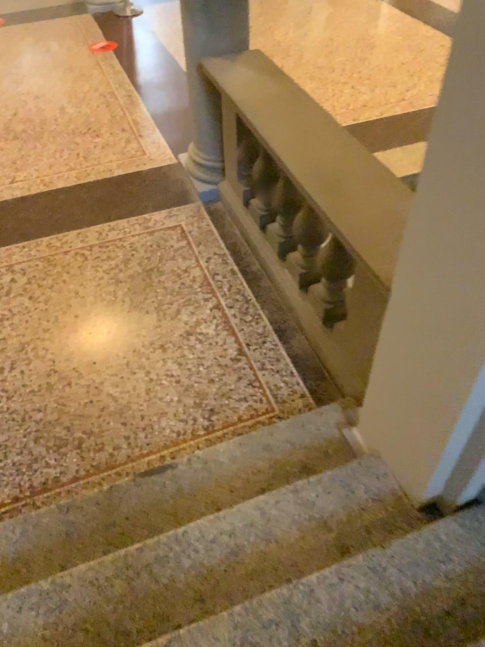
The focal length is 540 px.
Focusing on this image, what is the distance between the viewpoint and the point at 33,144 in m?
4.28

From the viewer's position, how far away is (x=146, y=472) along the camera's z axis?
2.16m

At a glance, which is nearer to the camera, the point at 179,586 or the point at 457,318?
the point at 457,318

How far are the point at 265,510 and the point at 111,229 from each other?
7.34ft

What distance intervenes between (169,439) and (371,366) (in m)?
1.01

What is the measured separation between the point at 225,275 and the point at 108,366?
0.86 meters

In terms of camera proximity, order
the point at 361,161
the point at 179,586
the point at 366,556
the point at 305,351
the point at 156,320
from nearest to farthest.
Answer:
the point at 366,556
the point at 179,586
the point at 361,161
the point at 305,351
the point at 156,320

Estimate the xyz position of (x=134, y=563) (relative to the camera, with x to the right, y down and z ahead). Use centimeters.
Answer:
(-34, 77, 168)

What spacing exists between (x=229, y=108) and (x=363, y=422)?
1.99 metres

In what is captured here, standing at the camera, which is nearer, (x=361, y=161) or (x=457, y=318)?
(x=457, y=318)

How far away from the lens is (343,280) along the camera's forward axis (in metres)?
2.44

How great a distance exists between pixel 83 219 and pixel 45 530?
7.00 ft

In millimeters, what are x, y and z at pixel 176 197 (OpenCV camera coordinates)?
(-437, -809, 3654)

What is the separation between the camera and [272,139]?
238 centimetres

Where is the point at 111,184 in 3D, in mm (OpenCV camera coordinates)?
(-919, -932, 3807)

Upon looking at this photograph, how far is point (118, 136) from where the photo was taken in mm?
4363

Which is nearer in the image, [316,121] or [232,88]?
[316,121]

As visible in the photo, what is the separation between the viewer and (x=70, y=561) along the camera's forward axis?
185cm

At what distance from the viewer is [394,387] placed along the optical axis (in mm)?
1691

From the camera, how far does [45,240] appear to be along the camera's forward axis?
11.2 ft

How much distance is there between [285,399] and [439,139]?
1.54 metres

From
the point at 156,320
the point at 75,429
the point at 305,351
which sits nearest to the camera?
the point at 75,429

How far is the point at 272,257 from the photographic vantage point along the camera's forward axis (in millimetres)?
3023
